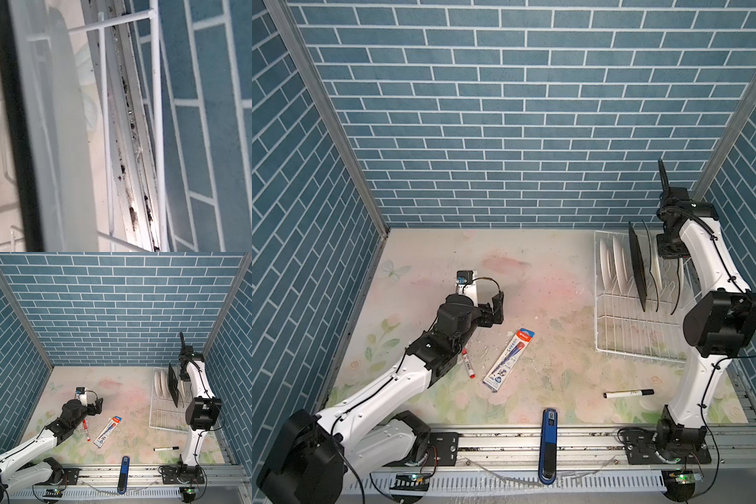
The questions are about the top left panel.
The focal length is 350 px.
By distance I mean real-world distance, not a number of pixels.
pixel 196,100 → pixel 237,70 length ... 2 inches.
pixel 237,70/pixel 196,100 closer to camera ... Pixel 237,70.
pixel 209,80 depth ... 12 inches.
